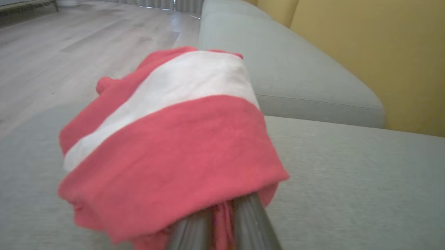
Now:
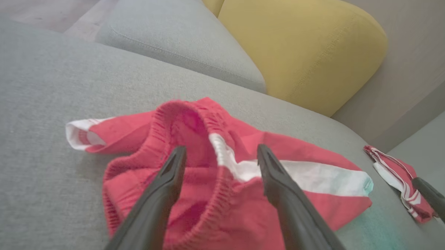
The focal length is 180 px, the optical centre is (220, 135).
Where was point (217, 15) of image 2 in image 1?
[290, 27]
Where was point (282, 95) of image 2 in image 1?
[413, 120]
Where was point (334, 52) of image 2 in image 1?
out of view
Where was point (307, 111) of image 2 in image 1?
out of view
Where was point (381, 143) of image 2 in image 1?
out of view
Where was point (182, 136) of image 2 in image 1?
out of view
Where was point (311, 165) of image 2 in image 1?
out of view
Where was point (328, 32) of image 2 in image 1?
out of view
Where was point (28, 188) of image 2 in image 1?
out of view
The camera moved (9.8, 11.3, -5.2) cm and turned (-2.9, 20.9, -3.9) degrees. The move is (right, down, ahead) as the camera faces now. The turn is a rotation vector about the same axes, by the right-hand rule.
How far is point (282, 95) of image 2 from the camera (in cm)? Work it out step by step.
Match in image 1: (413, 120)
Lens distortion: too large to triangulate
Depth by eye ≈ 67.8 cm
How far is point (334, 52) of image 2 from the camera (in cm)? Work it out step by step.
Match in image 1: out of view, so can't triangulate
Depth by eye ≈ 55.2 cm
